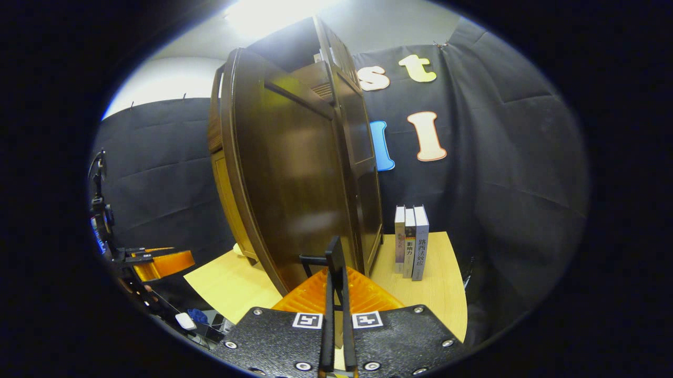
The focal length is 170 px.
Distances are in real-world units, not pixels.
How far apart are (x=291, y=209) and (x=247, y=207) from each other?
5.5 centimetres

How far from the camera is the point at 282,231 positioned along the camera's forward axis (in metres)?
0.141

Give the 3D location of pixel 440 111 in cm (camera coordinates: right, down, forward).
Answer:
(56.8, -51.6, 69.7)

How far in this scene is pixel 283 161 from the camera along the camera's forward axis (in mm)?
153

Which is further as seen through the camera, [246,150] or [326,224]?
[326,224]

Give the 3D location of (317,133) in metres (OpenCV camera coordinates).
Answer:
(-0.030, -0.100, 0.231)

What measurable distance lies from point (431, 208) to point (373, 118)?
66.6cm

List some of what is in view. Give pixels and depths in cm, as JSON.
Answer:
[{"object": "tabletop", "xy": [436, 283], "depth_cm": 38.6}]

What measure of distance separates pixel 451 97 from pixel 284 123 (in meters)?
1.004

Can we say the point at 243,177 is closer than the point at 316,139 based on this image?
Yes

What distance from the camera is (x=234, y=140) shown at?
9.6 centimetres

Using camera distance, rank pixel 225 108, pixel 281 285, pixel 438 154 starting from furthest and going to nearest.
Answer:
pixel 438 154
pixel 281 285
pixel 225 108

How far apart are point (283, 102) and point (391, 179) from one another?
2.711ft

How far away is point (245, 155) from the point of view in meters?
0.107

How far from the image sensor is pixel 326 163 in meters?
0.257

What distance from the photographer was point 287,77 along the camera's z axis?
0.476ft

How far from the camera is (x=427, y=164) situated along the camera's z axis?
796 millimetres

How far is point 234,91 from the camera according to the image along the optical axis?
0.282ft
